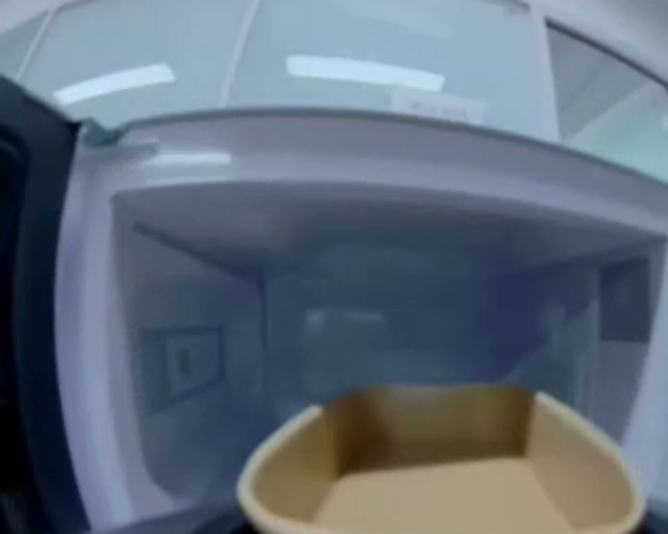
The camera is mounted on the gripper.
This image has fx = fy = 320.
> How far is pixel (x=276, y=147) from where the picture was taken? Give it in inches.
5.1 inches
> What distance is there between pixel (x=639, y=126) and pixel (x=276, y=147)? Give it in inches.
83.2 inches
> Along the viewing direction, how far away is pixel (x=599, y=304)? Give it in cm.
16.8 centimetres
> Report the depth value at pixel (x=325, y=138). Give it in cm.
12.8 centimetres
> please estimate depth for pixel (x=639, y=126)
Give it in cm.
124.2 centimetres
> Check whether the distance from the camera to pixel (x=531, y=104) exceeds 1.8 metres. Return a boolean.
False
